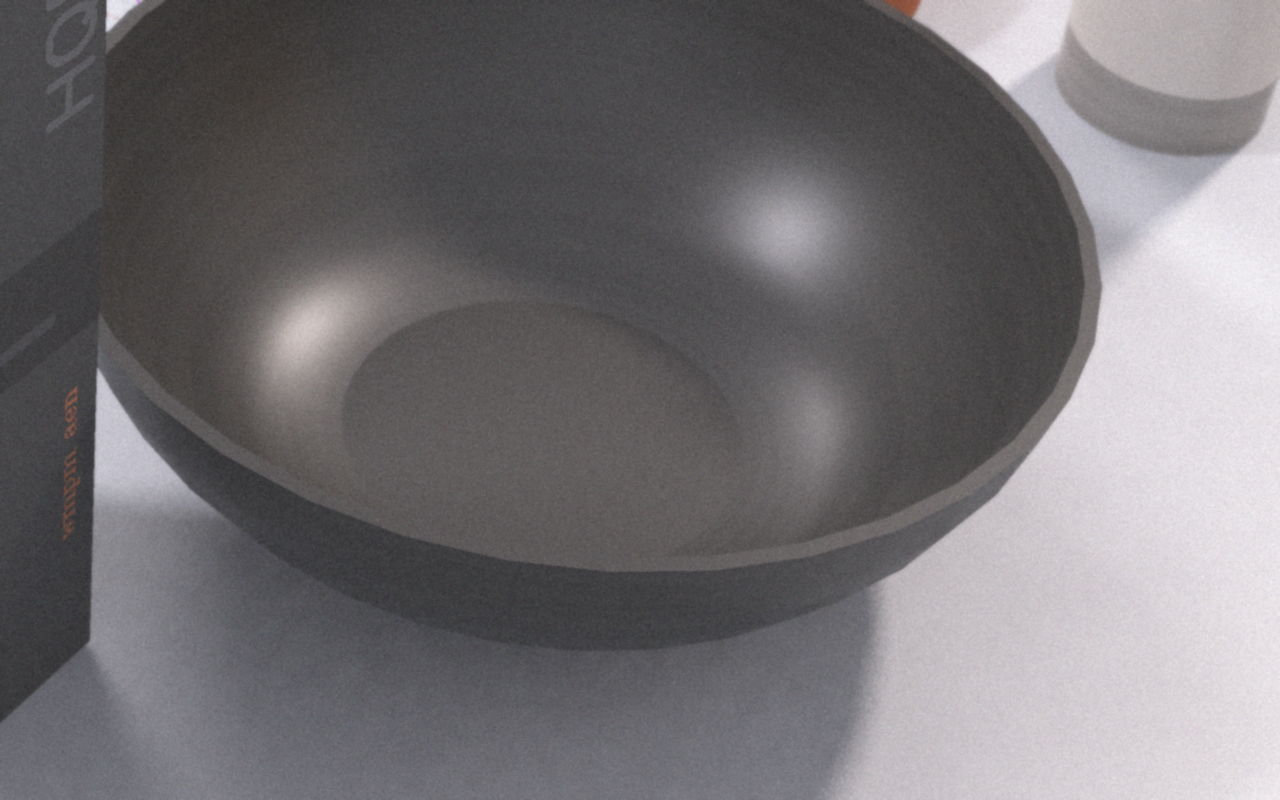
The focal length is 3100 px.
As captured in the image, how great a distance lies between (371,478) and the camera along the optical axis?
543mm

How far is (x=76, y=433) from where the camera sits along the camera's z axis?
0.473 meters

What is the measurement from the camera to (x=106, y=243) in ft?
1.737

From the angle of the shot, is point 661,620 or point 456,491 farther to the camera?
point 456,491

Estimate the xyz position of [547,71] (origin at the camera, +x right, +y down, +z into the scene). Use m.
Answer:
(-0.018, -0.063, 0.597)

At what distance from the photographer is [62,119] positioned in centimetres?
42.9

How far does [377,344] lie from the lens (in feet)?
1.869

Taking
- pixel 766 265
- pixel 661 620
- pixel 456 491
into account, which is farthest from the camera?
pixel 766 265

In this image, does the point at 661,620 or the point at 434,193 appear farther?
the point at 434,193

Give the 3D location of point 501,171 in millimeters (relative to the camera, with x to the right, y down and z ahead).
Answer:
(-27, -44, 595)

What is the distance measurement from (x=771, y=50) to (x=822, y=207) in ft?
0.105

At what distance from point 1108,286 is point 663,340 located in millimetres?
97

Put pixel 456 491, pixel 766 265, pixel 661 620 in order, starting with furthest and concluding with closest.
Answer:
pixel 766 265, pixel 456 491, pixel 661 620

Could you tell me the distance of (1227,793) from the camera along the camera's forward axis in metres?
0.520

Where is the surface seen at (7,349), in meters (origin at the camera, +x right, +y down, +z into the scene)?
(-0.091, -0.007, 0.444)

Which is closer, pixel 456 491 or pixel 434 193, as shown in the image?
pixel 456 491

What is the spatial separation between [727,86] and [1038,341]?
9.4 centimetres

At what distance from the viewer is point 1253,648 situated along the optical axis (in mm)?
547

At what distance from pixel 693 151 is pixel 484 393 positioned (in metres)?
0.069

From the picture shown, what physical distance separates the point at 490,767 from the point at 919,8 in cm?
25.0

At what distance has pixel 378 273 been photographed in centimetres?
58.1

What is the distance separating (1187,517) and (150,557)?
0.621 ft

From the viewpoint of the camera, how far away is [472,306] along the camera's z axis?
0.581m
